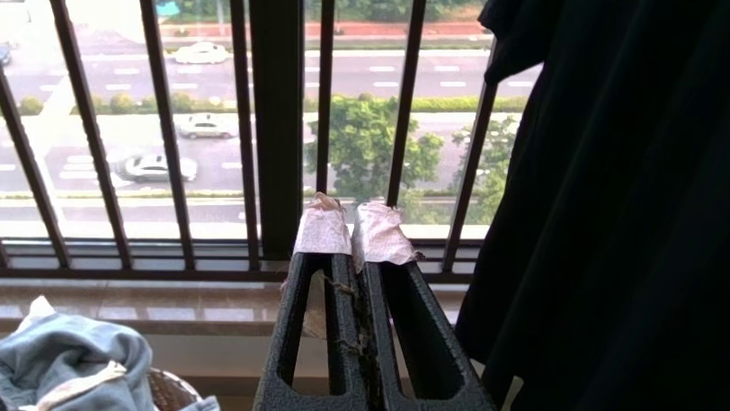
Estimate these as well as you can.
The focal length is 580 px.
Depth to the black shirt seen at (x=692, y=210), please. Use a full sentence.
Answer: The camera is separated from the black shirt seen at (x=692, y=210) by 403 mm.
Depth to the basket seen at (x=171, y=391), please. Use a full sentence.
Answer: The camera is separated from the basket seen at (x=171, y=391) by 904 mm.
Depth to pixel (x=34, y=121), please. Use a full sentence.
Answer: The camera is separated from pixel (x=34, y=121) by 935 mm.
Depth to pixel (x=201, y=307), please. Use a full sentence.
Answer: The camera is separated from pixel (x=201, y=307) by 1144 mm.
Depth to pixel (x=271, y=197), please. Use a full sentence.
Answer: The camera is separated from pixel (x=271, y=197) by 1082 mm.
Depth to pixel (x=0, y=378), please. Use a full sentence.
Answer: The camera is separated from pixel (x=0, y=378) by 768 mm.
